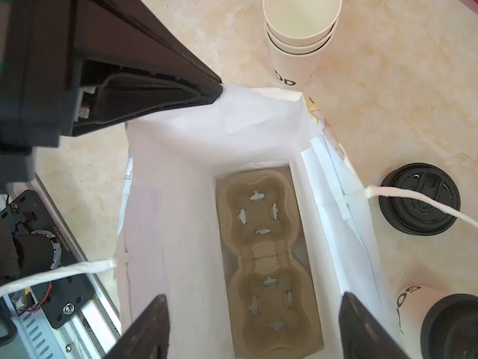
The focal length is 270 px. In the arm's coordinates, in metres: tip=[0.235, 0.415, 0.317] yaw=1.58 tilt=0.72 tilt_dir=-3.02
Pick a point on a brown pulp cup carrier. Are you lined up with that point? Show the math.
Brown pulp cup carrier: at (264, 267)
Spot straight below the gripper: (270, 248)
Error right in the image ≈ -0.007 m
Error up in the image ≈ -0.022 m
Image right, in the arm's axes = (cos(yaw), sin(yaw)) = (cos(1.58), sin(1.58)) = (-0.009, 1.000)
Image up, in the arm's axes = (-sin(yaw), cos(yaw)) = (-1.000, -0.009)
Move = error right * image right + error up * image up = -0.007 * (-0.009, 1.000) + (-0.022) * (-1.000, -0.009) = (0.022, -0.007) m
Target = tip + move = (0.235, 0.415) + (0.022, -0.007) = (0.257, 0.408) m
Distance to move = sqrt(0.022^2 + (-0.007)^2) = 0.023 m
Lined up (within 0.02 m)? 0.023 >= 0.02, so no
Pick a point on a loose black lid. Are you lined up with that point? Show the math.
Loose black lid: at (426, 220)
Spot straight below the gripper: (270, 248)
Error right in the image ≈ 0.198 m
Error up in the image ≈ 0.031 m
Image right, in the arm's axes = (cos(yaw), sin(yaw)) = (cos(1.58), sin(1.58)) = (-0.009, 1.000)
Image up, in the arm's axes = (-sin(yaw), cos(yaw)) = (-1.000, -0.009)
Move = error right * image right + error up * image up = 0.198 * (-0.009, 1.000) + 0.031 * (-1.000, -0.009) = (-0.033, 0.198) m
Target = tip + move = (0.235, 0.415) + (-0.033, 0.198) = (0.202, 0.613) m
Distance to move = sqrt((-0.033)^2 + 0.198^2) = 0.201 m
Lined up (within 0.02 m)? 0.201 >= 0.02, so no
